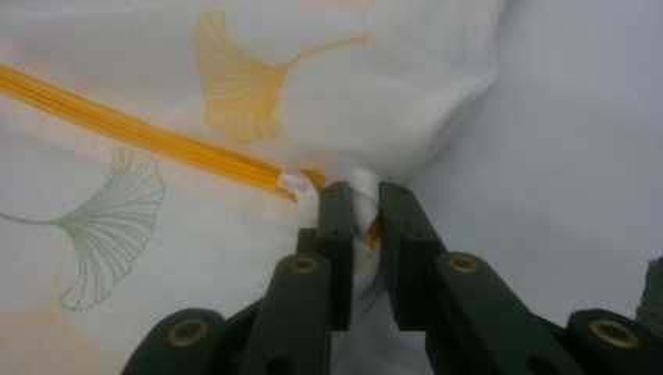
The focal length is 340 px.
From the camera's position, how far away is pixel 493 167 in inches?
5.29

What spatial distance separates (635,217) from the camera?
12.5 cm

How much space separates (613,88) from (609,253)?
0.231ft

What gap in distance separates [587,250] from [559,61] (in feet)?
0.266

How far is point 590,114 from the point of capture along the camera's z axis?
13.7 centimetres

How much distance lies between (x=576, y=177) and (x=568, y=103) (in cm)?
3.2

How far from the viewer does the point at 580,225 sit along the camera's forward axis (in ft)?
0.409

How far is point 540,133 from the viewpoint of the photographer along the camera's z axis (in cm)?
13.6

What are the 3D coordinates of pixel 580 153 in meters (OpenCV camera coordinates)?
(0.099, -0.014, 0.133)

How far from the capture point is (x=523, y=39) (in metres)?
0.149

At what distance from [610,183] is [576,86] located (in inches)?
1.70

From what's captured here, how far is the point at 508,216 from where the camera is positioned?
12.8cm

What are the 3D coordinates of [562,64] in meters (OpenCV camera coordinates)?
(0.100, -0.054, 0.145)

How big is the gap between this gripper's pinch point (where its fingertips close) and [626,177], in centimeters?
10.7

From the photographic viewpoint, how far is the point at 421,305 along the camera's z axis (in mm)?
77

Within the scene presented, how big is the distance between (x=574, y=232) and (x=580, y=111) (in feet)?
0.168

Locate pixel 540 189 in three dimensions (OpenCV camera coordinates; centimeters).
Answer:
(8.1, 0.0, 12.9)

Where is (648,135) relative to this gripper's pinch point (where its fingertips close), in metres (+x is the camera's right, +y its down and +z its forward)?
(0.117, -0.030, 0.021)

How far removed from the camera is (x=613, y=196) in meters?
0.127
